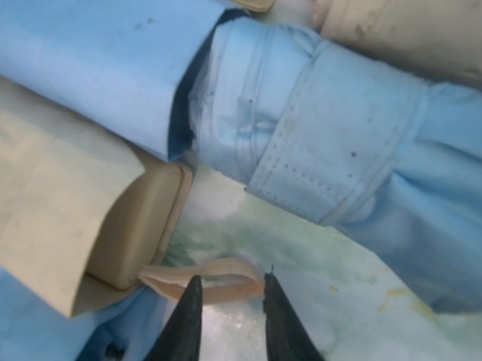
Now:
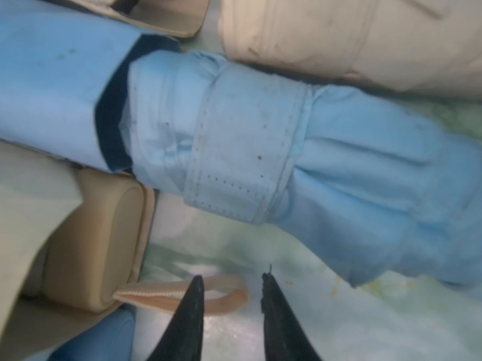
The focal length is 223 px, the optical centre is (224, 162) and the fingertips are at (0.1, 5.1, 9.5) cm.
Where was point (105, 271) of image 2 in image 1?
[138, 248]
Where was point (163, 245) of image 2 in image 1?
[203, 228]
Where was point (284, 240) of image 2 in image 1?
[335, 244]
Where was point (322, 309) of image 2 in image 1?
[365, 323]
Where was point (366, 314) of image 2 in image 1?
[415, 337]
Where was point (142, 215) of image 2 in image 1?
[175, 199]
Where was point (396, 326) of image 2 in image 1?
[446, 357]
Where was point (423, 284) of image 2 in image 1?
out of view
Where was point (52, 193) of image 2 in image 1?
[113, 157]
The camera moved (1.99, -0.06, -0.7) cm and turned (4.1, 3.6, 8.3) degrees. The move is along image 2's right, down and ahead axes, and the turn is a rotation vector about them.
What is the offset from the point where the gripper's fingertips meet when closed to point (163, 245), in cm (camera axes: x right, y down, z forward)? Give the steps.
Match in image 1: (203, 228)
Lens distortion: small
Without the rotation = (203, 228) rotated by (-4.1, -3.6, -8.3) degrees = (199, 250)
Shift in x = 199 - 163 = 36 px
Pixels from centre = 199 - 224 = -25 px
Depth = (focal length * move right - pixels from centre * move ahead) / shift = (223 * 1.99 - (-25) * (-0.7)) / 36 = (443.77 - 17.5) / 36 = 426.27 / 36 = 11.8 cm
Right of the camera ≈ -3.2 cm
Down from the camera ≈ 4.1 cm
Offset = (right, down, depth) - fingertips = (-3.2, 4.1, 11.8) - (0.1, 5.1, 9.5) = (-3.3, -1.0, 2.3) cm
Is that point where the fingertips would close? no
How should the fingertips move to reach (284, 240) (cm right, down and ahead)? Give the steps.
Match in image 1: (335, 244)
Lens distortion: small
Without the rotation = (335, 244) rotated by (-4.1, -3.6, -8.3) degrees = (332, 244)
Shift in x = 332 - 284 = 48 px
Pixels from centre = 332 - 224 = 108 px
Depth = (focal length * move right - pixels from centre * move ahead) / shift = (223 * 1.99 - 108 * (-0.7)) / 48 = (443.77 - (-75.6)) / 48 = 519.37 / 48 = 10.8 cm
Right of the camera ≈ 2.9 cm
Down from the camera ≈ 3.5 cm
Offset = (right, down, depth) - fingertips = (2.9, 3.5, 10.8) - (0.1, 5.1, 9.5) = (2.8, -1.6, 1.3) cm
Is that point where the fingertips would close? no
